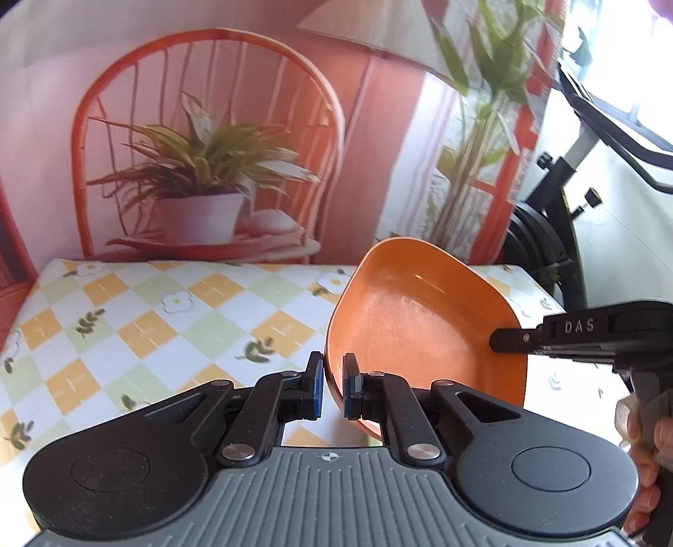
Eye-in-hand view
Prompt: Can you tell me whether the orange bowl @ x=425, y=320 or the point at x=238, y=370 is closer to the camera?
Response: It looks like the orange bowl @ x=425, y=320 is nearer.

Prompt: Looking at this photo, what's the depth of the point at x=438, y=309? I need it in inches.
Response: Somewhere near 8.9 inches.

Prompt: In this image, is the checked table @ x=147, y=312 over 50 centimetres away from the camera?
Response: no

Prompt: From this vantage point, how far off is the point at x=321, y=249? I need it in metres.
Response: 0.611 metres.

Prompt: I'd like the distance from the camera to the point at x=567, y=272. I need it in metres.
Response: Around 0.674 metres.

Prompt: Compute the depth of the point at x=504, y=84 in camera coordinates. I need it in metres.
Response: Its depth is about 0.472 metres.

